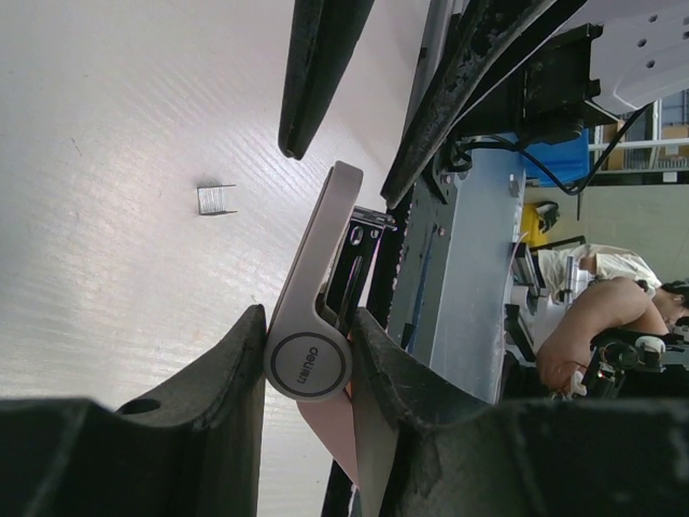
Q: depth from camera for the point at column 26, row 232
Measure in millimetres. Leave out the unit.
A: 138
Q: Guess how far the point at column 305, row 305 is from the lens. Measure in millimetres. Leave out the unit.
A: 123
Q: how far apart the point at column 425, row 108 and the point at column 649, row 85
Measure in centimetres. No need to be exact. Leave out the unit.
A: 35
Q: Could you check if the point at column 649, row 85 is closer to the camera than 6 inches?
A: Nope.
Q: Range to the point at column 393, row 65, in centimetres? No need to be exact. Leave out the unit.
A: 38
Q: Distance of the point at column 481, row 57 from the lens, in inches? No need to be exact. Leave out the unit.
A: 4
